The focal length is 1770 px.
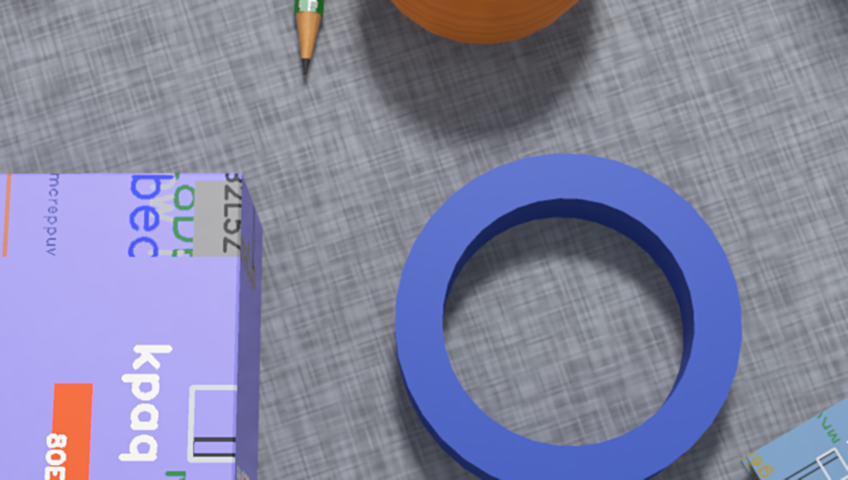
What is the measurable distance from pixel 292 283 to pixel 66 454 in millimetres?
106

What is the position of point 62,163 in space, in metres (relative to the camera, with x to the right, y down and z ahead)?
(-0.116, -0.025, 0.568)

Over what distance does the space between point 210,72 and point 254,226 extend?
67 mm

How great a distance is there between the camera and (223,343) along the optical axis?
0.487 meters

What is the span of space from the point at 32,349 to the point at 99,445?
3.3cm

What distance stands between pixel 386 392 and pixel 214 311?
3.22 inches

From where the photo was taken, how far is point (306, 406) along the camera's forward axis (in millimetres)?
550

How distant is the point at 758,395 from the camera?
0.550m

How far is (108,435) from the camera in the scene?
0.481 m

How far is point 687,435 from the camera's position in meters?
0.523

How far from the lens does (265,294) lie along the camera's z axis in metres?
0.558

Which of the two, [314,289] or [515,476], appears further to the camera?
[314,289]

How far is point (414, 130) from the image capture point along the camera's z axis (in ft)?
1.873

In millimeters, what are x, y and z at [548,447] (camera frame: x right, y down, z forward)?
(37, 61, 523)

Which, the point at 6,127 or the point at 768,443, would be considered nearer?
the point at 768,443

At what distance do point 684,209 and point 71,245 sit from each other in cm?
18.4

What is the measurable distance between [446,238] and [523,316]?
0.039m

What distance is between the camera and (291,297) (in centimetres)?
55.8

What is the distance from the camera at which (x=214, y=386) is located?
484mm

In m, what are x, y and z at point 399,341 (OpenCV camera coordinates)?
(-0.007, 0.030, 0.530)
